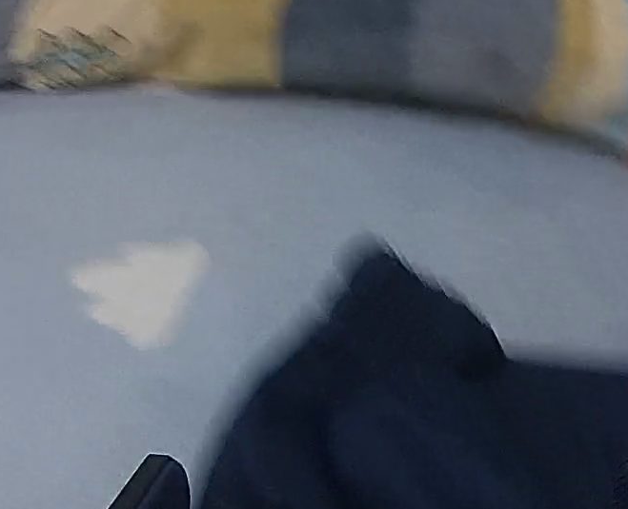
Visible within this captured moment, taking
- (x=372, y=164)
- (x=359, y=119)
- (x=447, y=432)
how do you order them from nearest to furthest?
(x=447, y=432) → (x=372, y=164) → (x=359, y=119)

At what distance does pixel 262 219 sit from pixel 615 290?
0.227 m

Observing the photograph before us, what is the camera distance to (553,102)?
0.429 meters

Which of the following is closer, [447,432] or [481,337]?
[447,432]

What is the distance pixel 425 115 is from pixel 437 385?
331 millimetres

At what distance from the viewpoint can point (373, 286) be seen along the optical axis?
22.4 centimetres

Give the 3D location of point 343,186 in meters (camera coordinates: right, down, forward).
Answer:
(0.020, -0.047, 0.404)

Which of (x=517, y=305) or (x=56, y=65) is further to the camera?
(x=56, y=65)

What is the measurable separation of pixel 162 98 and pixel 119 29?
0.258 ft

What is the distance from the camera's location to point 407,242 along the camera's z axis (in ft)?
1.174

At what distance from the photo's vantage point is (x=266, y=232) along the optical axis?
363 mm

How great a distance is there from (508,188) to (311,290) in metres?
0.183

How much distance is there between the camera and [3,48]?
1.662 ft

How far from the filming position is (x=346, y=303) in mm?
221

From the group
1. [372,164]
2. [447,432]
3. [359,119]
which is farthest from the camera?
[359,119]

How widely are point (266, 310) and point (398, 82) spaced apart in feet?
0.797

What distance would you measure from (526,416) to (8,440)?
235mm

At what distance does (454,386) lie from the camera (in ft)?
0.698

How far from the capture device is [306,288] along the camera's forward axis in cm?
32.2

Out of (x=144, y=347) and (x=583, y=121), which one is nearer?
(x=144, y=347)

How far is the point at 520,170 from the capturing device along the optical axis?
431 mm

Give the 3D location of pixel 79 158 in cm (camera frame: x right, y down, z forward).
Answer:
(-18.6, -7.7, 43.3)

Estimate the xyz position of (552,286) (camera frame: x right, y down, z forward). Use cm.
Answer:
(14.1, 1.8, 32.9)
